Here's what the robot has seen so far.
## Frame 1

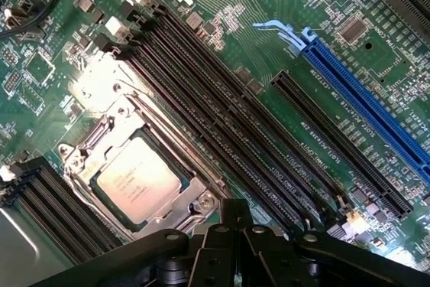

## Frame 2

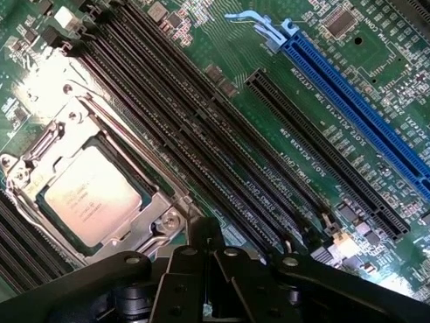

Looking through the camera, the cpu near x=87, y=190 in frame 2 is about 17.0 centimetres away.
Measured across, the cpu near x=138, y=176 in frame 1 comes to 3.8 centimetres.
